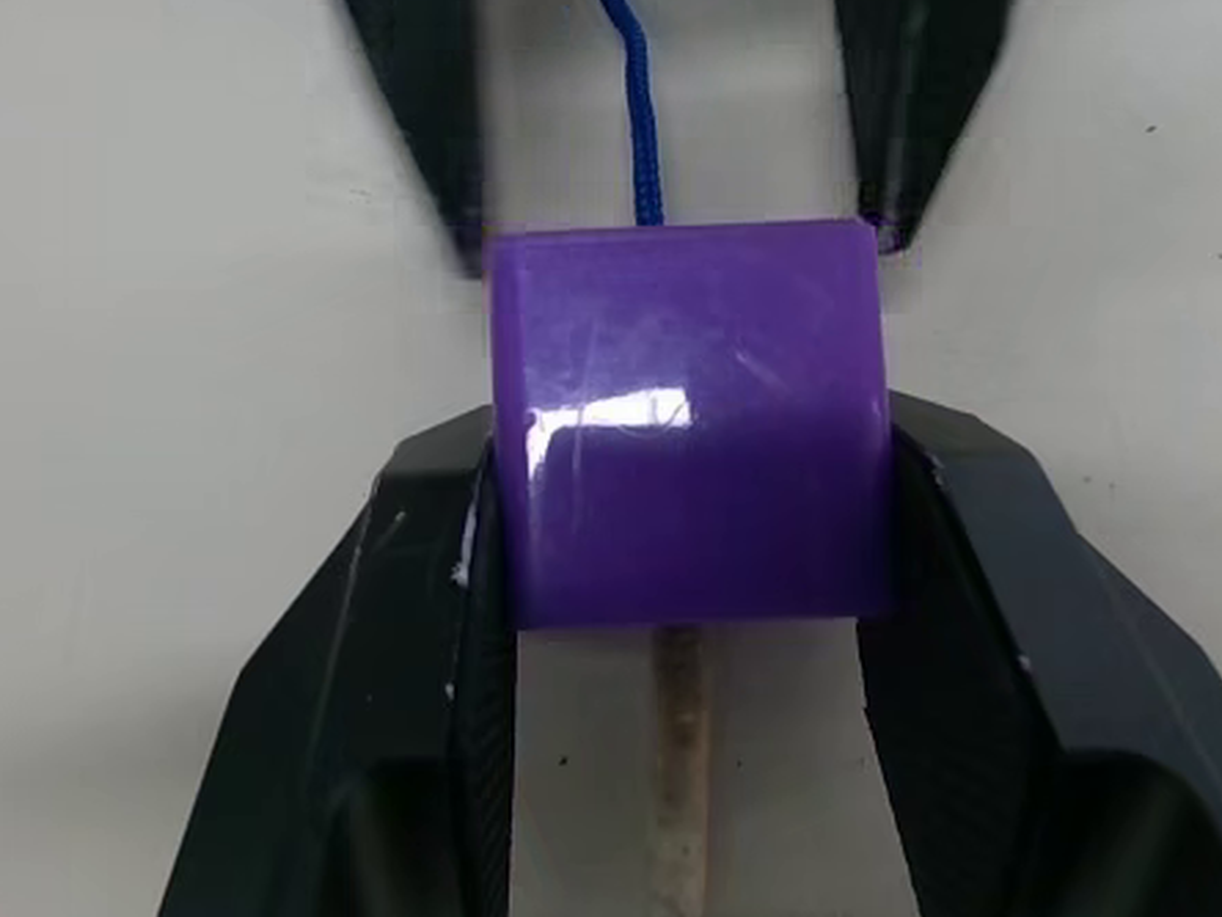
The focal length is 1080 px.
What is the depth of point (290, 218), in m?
0.11
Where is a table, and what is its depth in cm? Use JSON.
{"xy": [103, 59], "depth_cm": 11.8}
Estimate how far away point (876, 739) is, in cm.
8.5
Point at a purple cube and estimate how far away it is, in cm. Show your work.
Position in the image: (692, 422)
Opposite edges: (684, 225), (699, 622)
Size in the image = sqrt((699 - 684)^2 + (622 - 225)^2) = 397 px
True size: about 2.9 cm
Distance = focal length * true size / size in the image = 1080 * 2.9 / 397 = 7.9 cm
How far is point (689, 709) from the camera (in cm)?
9.3
